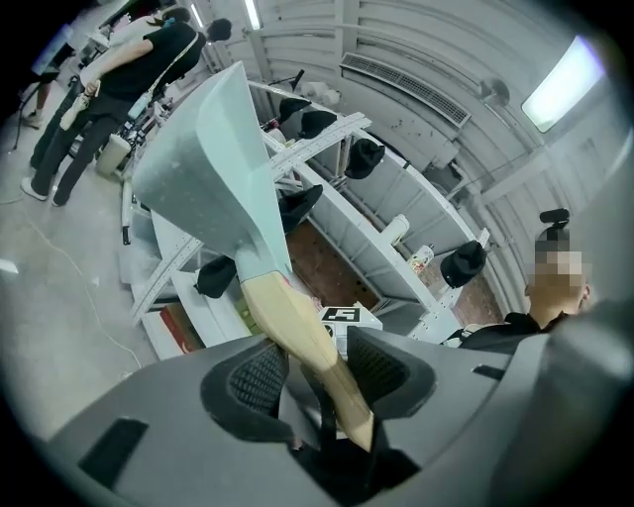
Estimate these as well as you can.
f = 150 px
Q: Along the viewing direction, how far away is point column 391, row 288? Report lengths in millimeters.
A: About 853mm
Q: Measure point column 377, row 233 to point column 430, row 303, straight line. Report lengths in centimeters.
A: About 36.9cm
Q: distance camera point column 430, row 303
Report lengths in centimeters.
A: About 51.3cm
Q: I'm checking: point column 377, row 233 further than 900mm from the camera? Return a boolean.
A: False
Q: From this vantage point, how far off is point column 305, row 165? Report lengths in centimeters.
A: About 66.5cm
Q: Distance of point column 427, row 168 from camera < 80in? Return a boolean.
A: True
